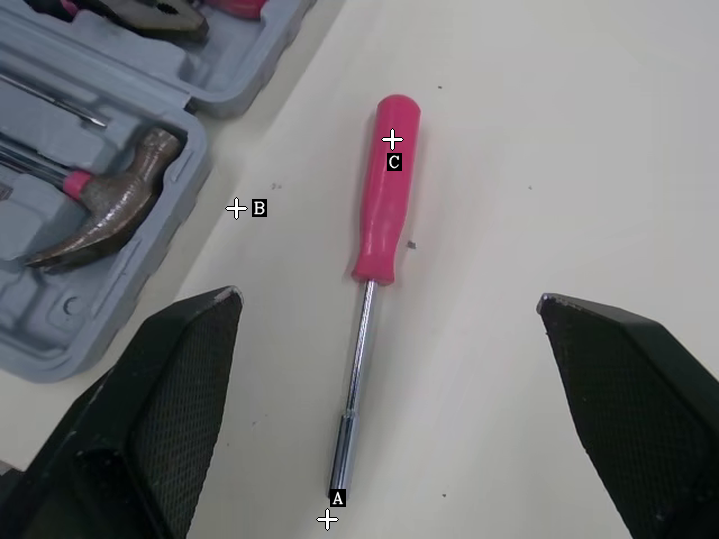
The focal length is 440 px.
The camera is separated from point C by 19.1 centimeters.
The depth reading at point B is 19.4 centimeters.
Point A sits 17.6 centimeters from the camera.
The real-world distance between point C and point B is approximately 7.5 centimeters.
